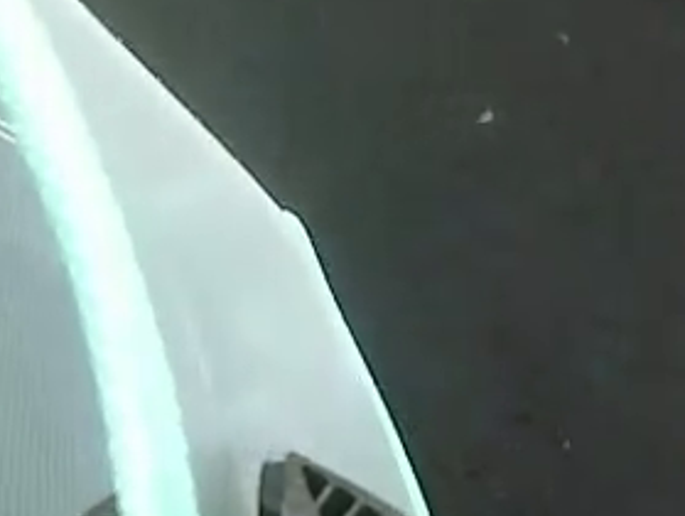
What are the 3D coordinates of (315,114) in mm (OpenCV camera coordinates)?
(-8, -43, 341)

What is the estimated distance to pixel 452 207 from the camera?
13.49 inches

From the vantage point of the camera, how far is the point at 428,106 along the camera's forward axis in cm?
35.5

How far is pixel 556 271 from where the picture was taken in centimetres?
34.4

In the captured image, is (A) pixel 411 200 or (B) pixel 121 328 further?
(A) pixel 411 200

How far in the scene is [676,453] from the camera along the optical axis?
331mm

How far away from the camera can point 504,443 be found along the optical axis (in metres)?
0.316

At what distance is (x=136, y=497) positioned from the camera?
3.99 inches

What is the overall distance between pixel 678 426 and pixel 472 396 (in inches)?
2.65

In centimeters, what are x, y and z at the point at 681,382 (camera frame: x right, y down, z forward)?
(10.4, 3.8, 34.1)

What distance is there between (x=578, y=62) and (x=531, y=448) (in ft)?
0.451

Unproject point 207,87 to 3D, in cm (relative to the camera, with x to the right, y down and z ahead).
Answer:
(-4.0, -5.0, 33.4)

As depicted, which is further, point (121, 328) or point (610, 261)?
point (610, 261)

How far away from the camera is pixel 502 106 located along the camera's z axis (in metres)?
0.364

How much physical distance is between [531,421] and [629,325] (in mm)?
49

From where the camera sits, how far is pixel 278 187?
12.89 inches

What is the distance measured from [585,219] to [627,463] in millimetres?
79

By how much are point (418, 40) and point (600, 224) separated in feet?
0.272

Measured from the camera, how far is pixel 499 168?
1.160 feet

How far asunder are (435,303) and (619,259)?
0.219 feet
